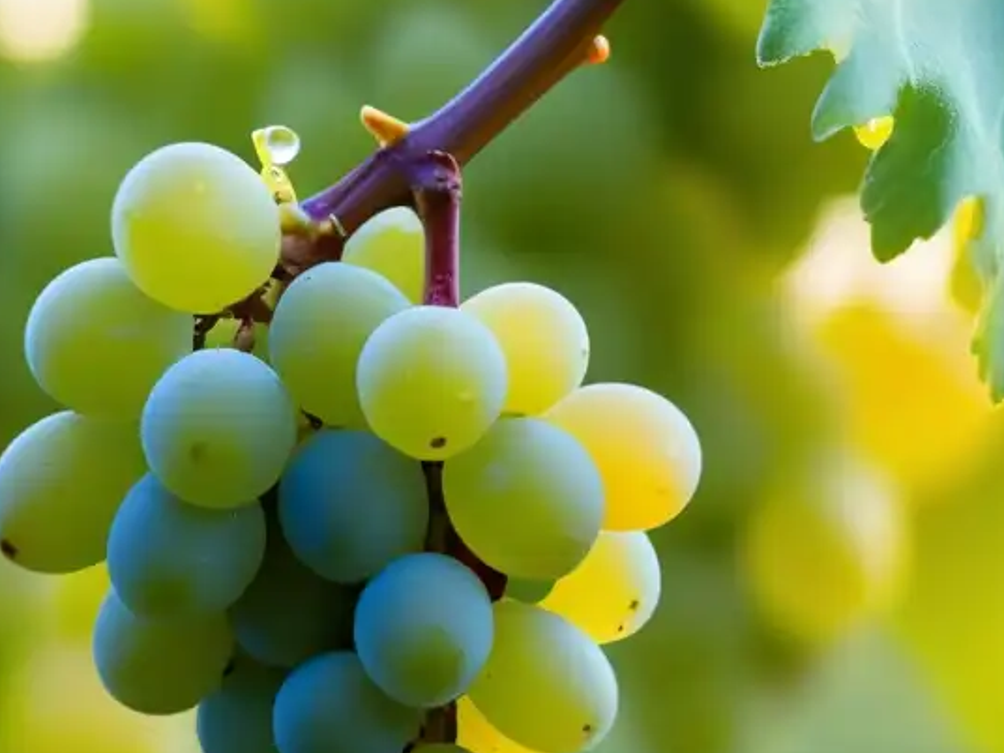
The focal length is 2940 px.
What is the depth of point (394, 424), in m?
0.295
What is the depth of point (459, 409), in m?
0.295
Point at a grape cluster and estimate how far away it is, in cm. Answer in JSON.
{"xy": [341, 650], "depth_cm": 31.0}
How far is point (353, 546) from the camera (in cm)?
29.9
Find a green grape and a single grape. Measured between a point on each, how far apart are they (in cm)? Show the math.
Green grape: at (197, 227), depth ~ 29.8 cm
Single grape: at (102, 339), depth ~ 31.4 cm
Difference in the image plane ~ 1.5 cm
Depth difference = 31.4 - 29.8 = 1.6 cm
Total distance = sqrt(difference in the image plane**2 + depth difference**2) = sqrt(1.5**2 + 1.6**2) = 2.2 cm
